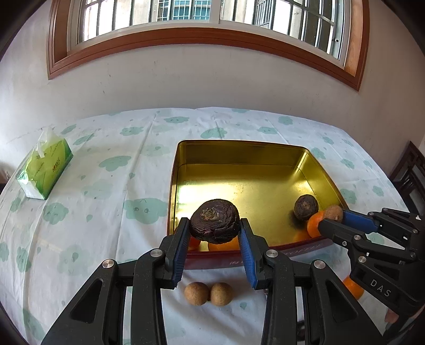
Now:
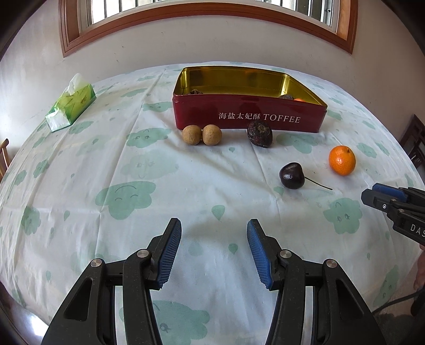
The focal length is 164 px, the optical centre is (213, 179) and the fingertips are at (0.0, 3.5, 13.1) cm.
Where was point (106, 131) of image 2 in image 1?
[85, 243]
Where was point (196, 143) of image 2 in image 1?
[203, 303]
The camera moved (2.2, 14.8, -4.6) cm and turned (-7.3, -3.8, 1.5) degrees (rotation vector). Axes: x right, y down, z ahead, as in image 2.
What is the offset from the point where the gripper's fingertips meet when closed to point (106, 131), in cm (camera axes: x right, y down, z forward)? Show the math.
In image 1: (85, 243)
Lens distortion: too large to triangulate
Depth by eye ~ 22.2 cm
Right of the camera ~ -18.0 cm
Down from the camera ~ -8.1 cm
From the fingertips = (right, down, depth) - fingertips = (-18.0, -8.1, 22.2) - (0.0, 3.5, 13.1) = (-18.0, -11.6, 9.1) cm
Between the fingers? no
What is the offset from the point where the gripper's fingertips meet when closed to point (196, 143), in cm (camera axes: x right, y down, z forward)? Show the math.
In image 1: (203, 303)
Lens distortion: too large to triangulate
Depth by eye ~ 18.9 cm
Right of the camera ~ -2.0 cm
Down from the camera ~ -4.3 cm
From the fingertips = (right, down, depth) - fingertips = (-2.0, -4.3, 18.9) - (0.0, 3.5, 13.1) = (-2.0, -7.8, 5.8) cm
Between the fingers? no
